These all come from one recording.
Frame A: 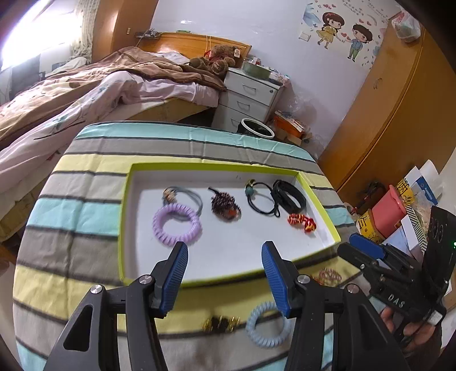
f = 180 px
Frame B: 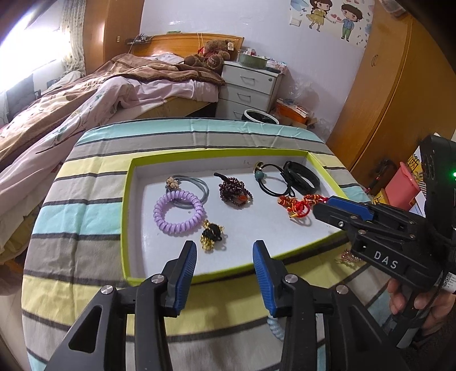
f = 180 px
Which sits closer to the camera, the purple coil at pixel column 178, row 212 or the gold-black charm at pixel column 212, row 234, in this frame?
the gold-black charm
